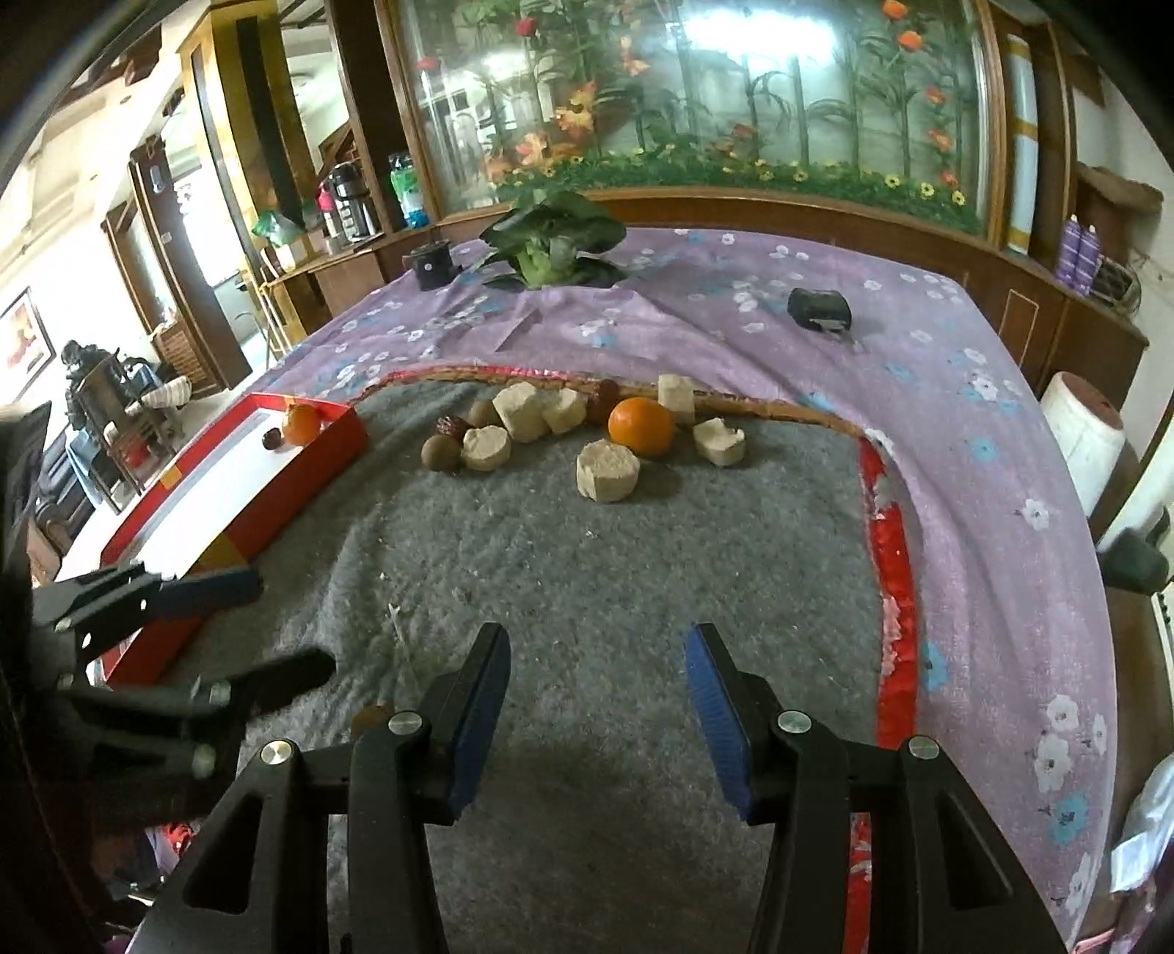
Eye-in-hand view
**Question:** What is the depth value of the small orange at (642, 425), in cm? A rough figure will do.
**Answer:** I'd estimate 22 centimetres.

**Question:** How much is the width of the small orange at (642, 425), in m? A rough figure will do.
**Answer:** Around 0.03 metres, I'd say.

